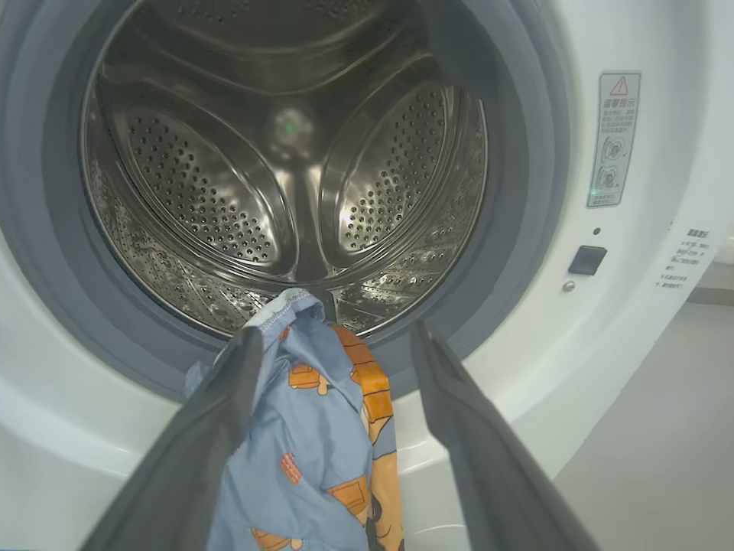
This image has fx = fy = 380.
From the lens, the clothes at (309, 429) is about 262 mm away.
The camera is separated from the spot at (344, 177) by 530 mm.
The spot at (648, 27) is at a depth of 189 mm.
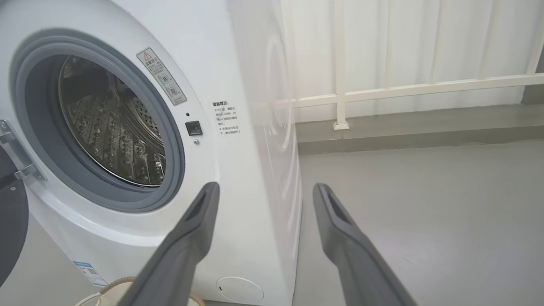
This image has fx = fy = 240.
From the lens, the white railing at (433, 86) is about 1017 mm away.
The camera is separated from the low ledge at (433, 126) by 1071 mm.
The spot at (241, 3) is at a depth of 275 mm.
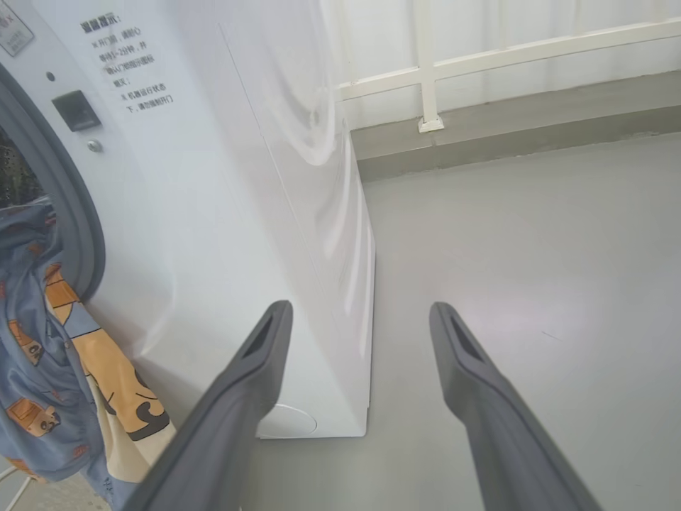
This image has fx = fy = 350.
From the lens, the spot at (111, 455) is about 339 mm away.
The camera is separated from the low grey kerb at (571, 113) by 910 mm.
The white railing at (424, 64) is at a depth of 880 mm.
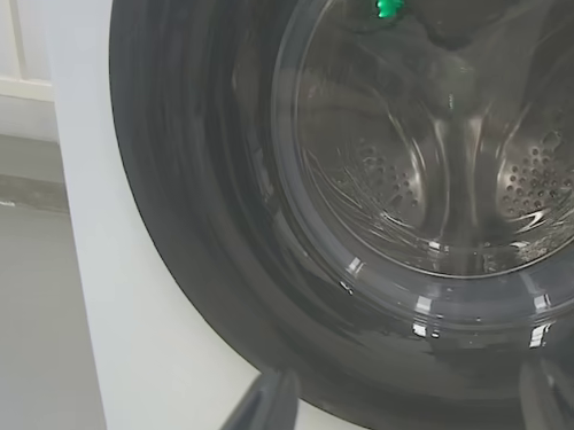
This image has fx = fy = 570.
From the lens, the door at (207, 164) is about 408 mm away.
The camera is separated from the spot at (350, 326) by 433 mm.
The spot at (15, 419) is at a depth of 777 mm.
